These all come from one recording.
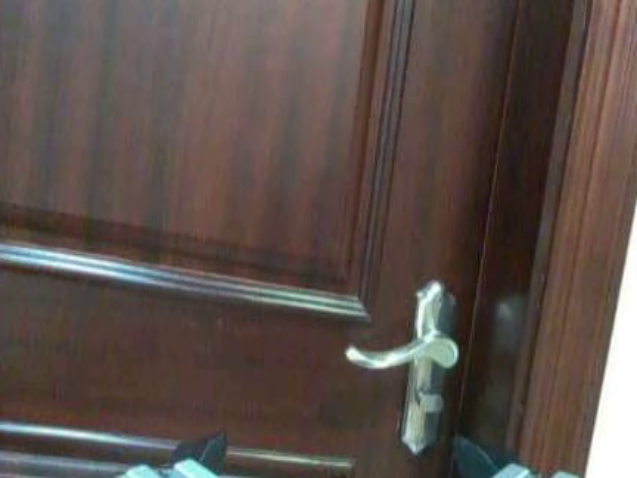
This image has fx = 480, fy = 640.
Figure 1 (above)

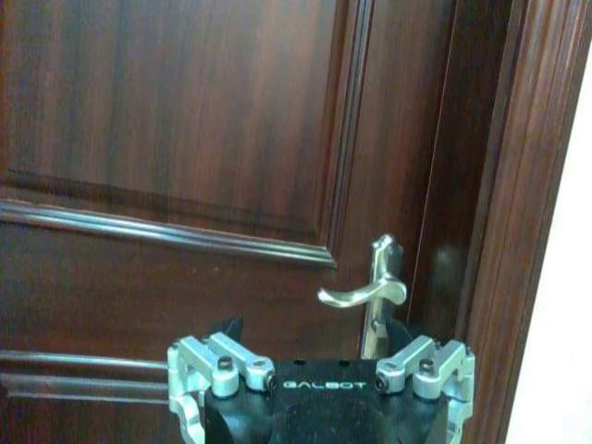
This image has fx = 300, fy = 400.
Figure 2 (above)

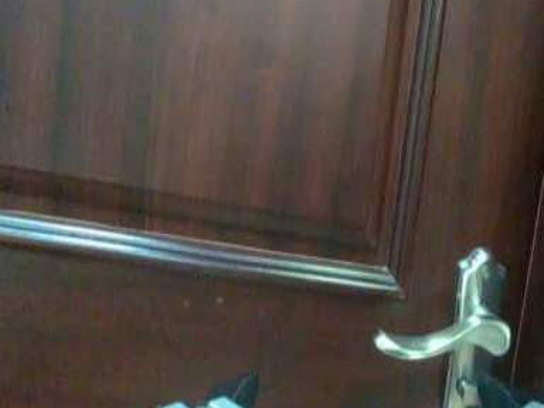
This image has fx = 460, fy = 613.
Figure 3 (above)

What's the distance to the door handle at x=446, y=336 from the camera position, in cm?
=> Approximately 35.2 centimetres
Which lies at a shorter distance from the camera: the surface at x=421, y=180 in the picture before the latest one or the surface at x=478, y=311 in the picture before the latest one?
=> The surface at x=478, y=311 in the picture before the latest one
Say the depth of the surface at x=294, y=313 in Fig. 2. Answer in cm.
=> Approximately 41.0 centimetres
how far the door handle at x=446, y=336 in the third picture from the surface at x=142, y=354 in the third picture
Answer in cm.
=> Approximately 25.3 centimetres
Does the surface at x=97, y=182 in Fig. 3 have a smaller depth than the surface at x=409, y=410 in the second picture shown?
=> No
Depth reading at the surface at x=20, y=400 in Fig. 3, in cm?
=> Approximately 40.8 centimetres
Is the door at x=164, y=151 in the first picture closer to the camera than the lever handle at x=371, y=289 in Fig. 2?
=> No
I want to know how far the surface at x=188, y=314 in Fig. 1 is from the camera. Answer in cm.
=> Approximately 48.8 centimetres
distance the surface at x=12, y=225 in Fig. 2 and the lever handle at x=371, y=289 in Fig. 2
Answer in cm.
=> Approximately 42.9 centimetres
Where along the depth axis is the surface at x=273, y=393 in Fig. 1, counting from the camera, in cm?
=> Approximately 50.4 centimetres
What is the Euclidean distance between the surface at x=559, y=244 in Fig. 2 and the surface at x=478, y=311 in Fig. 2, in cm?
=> Approximately 12.3 centimetres
